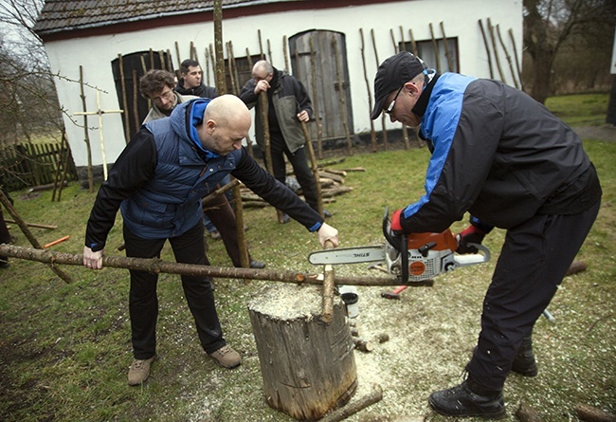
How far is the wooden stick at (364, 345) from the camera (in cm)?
329.3
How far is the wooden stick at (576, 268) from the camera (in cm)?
408.6
